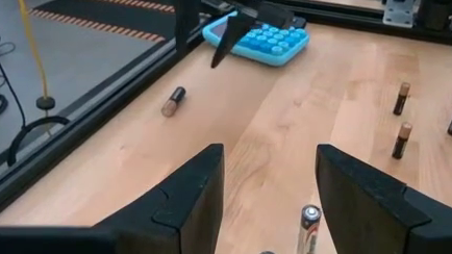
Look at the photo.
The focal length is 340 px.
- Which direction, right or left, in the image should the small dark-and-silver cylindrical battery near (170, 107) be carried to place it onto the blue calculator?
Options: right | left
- right
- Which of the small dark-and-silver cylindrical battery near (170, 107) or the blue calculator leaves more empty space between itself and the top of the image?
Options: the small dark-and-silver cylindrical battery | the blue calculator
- the small dark-and-silver cylindrical battery
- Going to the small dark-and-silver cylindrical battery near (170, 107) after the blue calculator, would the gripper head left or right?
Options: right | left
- left
